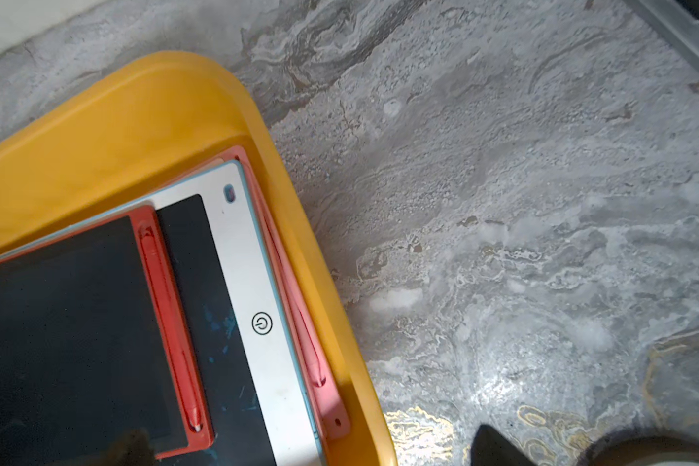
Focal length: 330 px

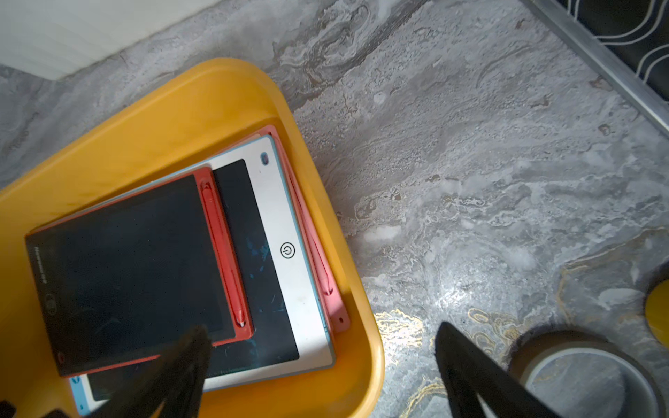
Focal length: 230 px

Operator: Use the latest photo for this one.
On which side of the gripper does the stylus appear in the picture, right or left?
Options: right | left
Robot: left
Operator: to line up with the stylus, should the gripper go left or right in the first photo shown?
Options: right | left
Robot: left
